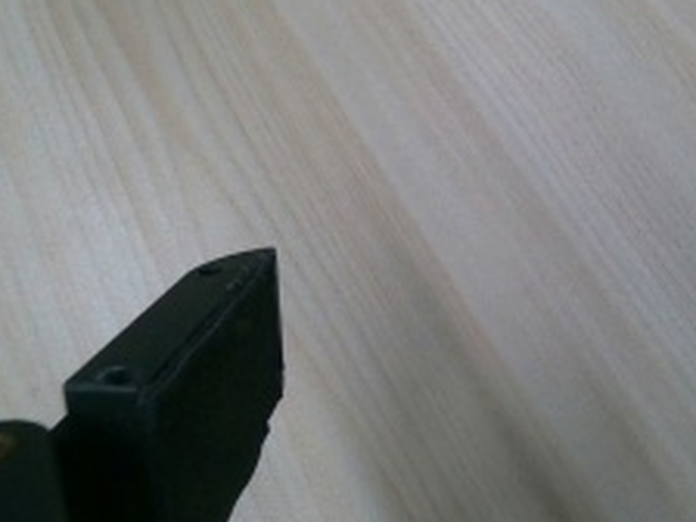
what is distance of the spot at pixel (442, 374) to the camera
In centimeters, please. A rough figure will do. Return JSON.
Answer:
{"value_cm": 15}
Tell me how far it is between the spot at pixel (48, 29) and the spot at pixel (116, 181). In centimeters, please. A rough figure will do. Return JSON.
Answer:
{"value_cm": 5}
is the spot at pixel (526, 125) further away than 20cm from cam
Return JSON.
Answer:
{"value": false}
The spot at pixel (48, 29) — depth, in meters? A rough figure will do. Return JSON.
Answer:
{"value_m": 0.19}
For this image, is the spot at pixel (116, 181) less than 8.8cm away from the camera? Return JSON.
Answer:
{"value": false}
